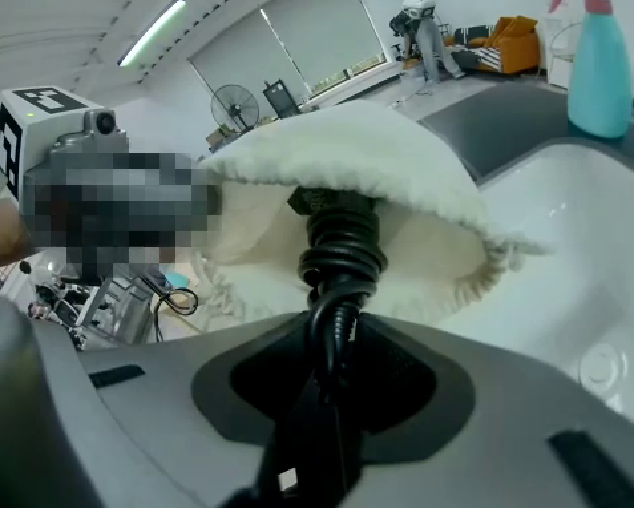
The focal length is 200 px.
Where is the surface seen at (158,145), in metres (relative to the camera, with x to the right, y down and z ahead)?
(-3.811, -2.354, 3.676)

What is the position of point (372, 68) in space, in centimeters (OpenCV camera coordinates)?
(104.3, -359.7, 281.5)

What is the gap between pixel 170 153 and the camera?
3.794 metres

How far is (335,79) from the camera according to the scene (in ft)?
10.077

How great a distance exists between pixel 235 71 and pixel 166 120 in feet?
6.270

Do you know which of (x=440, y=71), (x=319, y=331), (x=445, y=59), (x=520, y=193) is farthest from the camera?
(x=440, y=71)

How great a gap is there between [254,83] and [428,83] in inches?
127.51

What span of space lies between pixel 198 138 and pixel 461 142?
512.7 cm

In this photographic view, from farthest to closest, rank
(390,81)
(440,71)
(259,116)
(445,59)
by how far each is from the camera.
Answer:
(259,116)
(390,81)
(440,71)
(445,59)

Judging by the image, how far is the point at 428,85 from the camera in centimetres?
198.1

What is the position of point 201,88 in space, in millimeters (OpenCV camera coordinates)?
(-2447, -3186, 2940)

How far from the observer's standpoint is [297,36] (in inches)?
94.25

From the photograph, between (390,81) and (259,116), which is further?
(259,116)

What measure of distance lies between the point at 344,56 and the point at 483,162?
4.480 meters

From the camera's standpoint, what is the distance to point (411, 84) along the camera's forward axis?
2307mm

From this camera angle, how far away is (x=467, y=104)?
209mm

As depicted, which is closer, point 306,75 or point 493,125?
point 493,125

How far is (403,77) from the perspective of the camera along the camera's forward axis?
2320mm

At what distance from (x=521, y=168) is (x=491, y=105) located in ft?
0.482

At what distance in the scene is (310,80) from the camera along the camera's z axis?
3072mm

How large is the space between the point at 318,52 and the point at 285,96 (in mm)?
1241

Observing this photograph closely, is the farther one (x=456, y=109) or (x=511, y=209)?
(x=456, y=109)

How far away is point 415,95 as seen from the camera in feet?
6.593
